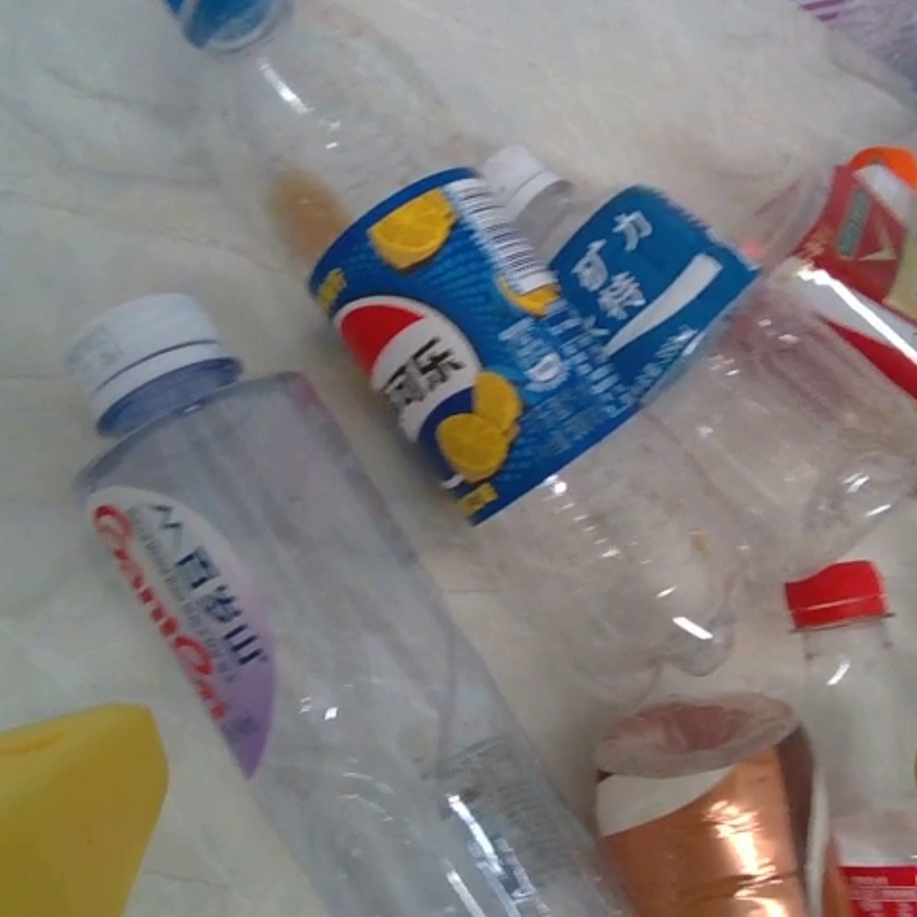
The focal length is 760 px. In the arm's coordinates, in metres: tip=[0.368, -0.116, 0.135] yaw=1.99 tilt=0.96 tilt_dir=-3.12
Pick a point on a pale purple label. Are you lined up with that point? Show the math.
Pale purple label: pixel (266, 639)
Where the gripper would land if it went straight down: (363, 756)
Error right in the image ≈ -0.022 m
Error up in the image ≈ 0.021 m
Image right, in the arm's axes = (cos(yaw), sin(yaw)) = (cos(1.99), sin(1.99)) = (-0.407, 0.913)
Image up, in the arm's axes = (-sin(yaw), cos(yaw)) = (-0.913, -0.407)
Move = error right × image right + error up × image up = -0.022 × (-0.407, 0.913) + 0.021 × (-0.913, -0.407) = (-0.010, -0.029) m
Goal = tip + move = (0.368, -0.116) + (-0.010, -0.029) = (0.358, -0.145) m
Length of the move = √((-0.010)² + (-0.029)²) = 0.031 m
Lined up (within 0.02 m)? 0.031 ≥ 0.02, so no
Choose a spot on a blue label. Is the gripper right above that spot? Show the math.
Blue label: pixel (525, 341)
Where the gripper would land if it went straight down: (363, 756)
Error right in the image ≈ 0.026 m
Error up in the image ≈ 0.092 m
Image right, in the arm's axes = (cos(yaw), sin(yaw)) = (cos(1.99), sin(1.99)) = (-0.407, 0.913)
Image up, in the arm's axes = (-sin(yaw), cos(yaw)) = (-0.913, -0.407)
Move = error right × image right + error up × image up = 0.026 × (-0.407, 0.913) + 0.092 × (-0.913, -0.407) = (-0.095, -0.014) m
Goal = tip + move = (0.368, -0.116) + (-0.095, -0.014) = (0.273, -0.130) m
Length of the move = √((-0.095)² + (-0.014)²) = 0.096 m
Lined up (within 0.02 m)? 0.096 ≥ 0.02, so no
